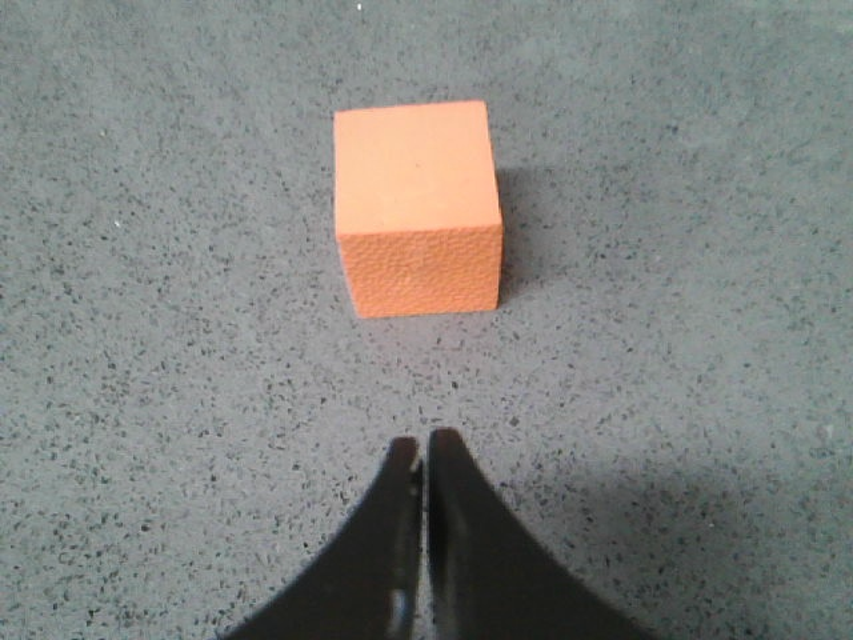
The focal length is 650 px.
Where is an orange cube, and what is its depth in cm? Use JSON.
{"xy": [419, 226], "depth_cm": 22.6}
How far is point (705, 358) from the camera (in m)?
0.260
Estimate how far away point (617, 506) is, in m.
0.232
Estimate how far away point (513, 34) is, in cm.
37.2
